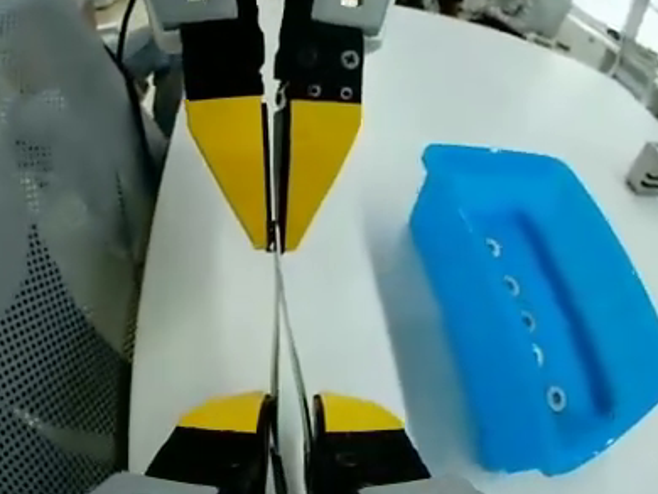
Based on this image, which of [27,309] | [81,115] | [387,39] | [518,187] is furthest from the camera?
[387,39]

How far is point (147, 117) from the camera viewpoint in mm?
220

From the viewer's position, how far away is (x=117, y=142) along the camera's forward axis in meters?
0.185

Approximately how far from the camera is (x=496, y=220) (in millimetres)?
222

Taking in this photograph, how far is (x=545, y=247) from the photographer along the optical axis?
0.214m

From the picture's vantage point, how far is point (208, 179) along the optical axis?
0.212 meters

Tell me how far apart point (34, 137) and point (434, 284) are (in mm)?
219

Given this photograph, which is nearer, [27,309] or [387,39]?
[27,309]

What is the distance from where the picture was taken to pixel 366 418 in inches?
3.53

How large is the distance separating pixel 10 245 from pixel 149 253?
76mm

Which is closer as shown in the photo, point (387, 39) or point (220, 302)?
point (220, 302)

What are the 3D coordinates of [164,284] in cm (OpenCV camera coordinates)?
(-8.1, 2.0, 16.3)

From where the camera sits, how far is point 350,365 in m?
0.156

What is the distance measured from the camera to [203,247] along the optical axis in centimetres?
18.1

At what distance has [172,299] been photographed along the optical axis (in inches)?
6.27

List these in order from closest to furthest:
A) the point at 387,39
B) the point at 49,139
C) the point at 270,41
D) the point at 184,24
the point at 184,24
the point at 49,139
the point at 270,41
the point at 387,39

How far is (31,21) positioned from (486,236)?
0.992 feet

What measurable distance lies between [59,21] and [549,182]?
1.078ft

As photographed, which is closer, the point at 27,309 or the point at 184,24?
the point at 184,24

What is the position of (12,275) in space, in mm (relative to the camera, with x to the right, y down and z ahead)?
(-130, 15, 105)

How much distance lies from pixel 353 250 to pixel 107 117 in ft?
0.557

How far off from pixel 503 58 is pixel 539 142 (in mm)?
288

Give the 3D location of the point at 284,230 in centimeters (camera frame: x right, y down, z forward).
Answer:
(-1.3, -0.5, 10.3)
